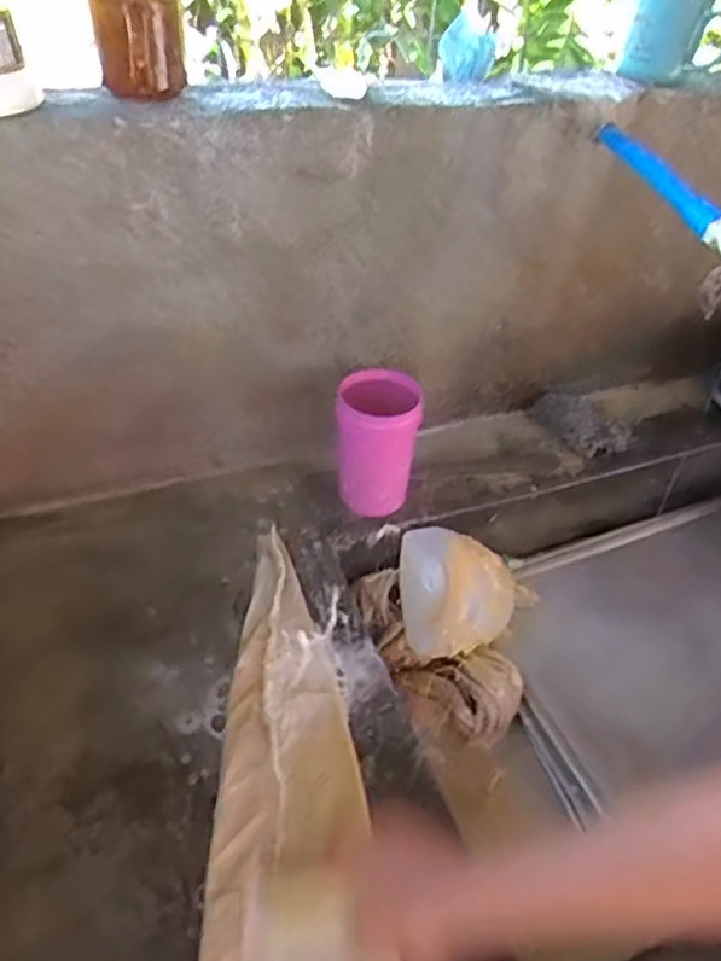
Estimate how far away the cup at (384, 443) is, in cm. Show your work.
Edges: (378, 368), (378, 517)
True span ≈ 16.1 cm
Span in pixels = 517 - 368 = 149 px
Focal length ≈ 730 px
Depth = focal length × true span / span in pixels = 730 × 16.1 / 149 = 78.9 cm
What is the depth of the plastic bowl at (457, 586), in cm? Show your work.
Edges: (437, 526), (437, 659)
True span ≈ 14.6 cm
Span in pixels = 659 - 526 = 133 px
Depth = focal length × true span / span in pixels = 730 × 14.6 / 133 = 80.1 cm
